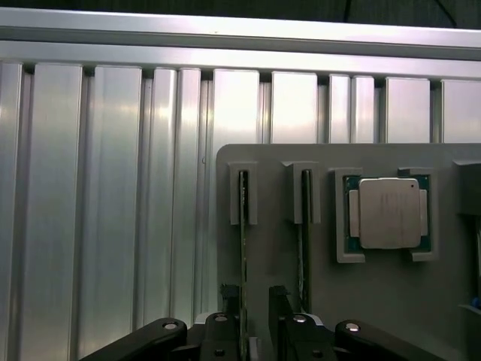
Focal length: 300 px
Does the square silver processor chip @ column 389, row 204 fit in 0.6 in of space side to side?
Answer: No.
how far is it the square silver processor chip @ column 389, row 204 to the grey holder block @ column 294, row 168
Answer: It comes to 2.5 in.
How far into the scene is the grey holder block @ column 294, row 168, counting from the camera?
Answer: Roughly 6.7 in.
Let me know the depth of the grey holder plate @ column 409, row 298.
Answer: About 7.5 in.
